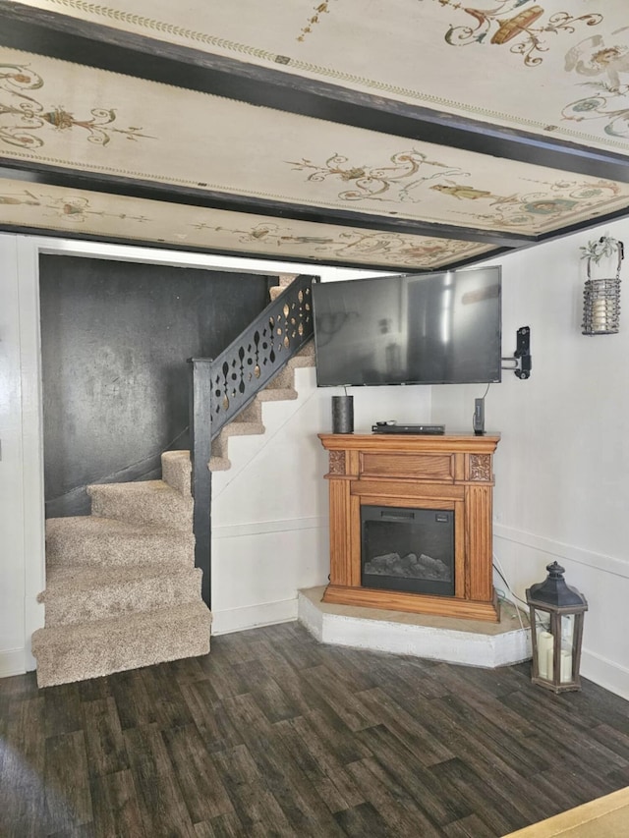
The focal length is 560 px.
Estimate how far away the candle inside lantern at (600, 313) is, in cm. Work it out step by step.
Endpoints: (599, 299), (600, 331)
Physical size ≈ 17.3 cm
Apparent size = √((600 - 599)² + (331 - 299)²) = 32 px
Depth = focal length · physical size / apparent size = 560 · 17.3 / 32 = 302.8 cm
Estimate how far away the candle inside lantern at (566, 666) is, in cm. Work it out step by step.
Endpoints: (565, 649), (565, 683)
Physical size ≈ 18.6 cm
Apparent size = 683 - 649 = 34 px
Depth = focal length · physical size / apparent size = 560 · 18.6 / 34 = 306.4 cm
